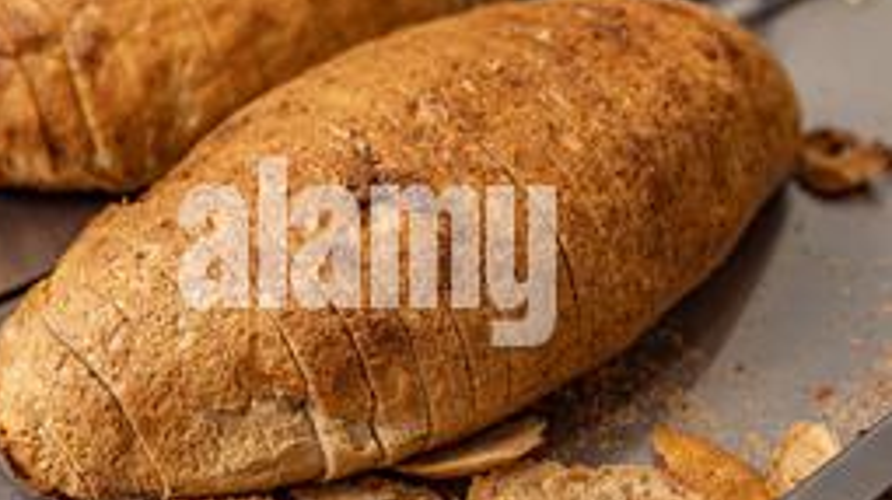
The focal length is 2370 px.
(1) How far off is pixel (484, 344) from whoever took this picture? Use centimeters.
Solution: roughly 81.9 cm
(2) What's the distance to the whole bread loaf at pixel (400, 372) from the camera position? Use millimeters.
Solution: roughly 807 mm
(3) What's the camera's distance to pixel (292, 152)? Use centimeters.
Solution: roughly 83.0 cm
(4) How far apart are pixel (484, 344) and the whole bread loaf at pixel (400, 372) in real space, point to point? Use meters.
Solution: roughly 0.033 m
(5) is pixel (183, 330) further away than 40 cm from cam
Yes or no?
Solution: yes
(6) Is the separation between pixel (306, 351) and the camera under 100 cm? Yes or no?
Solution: yes
